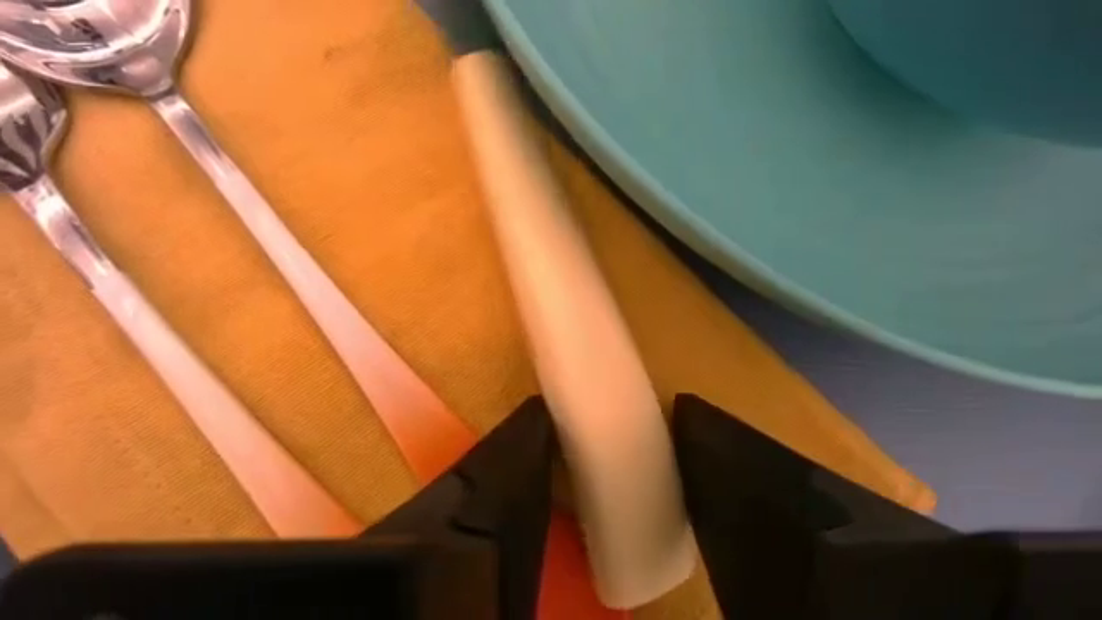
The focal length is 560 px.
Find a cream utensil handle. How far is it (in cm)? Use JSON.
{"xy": [560, 328], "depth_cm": 9.9}
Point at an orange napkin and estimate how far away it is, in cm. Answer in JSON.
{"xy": [328, 224], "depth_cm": 11.1}
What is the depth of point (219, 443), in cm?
10.2
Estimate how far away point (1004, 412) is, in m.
0.13
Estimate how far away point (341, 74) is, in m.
0.12
